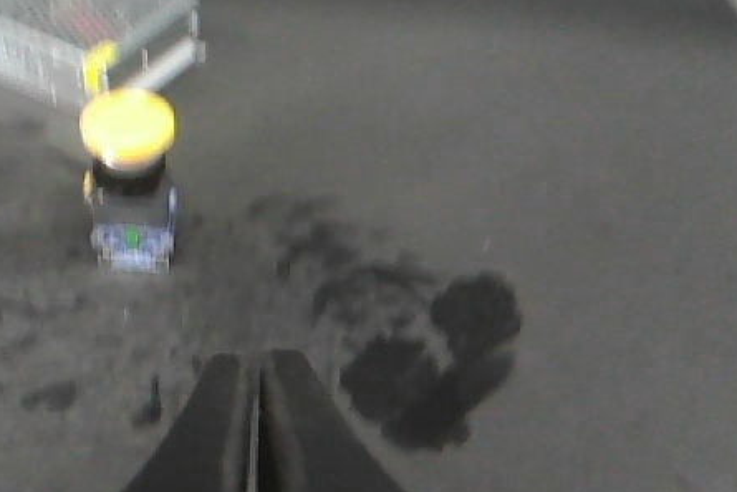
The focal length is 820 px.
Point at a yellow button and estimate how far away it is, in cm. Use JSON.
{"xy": [128, 123], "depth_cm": 33.8}
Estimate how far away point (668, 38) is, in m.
0.561
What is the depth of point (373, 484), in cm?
8.2
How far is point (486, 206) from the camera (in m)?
0.425
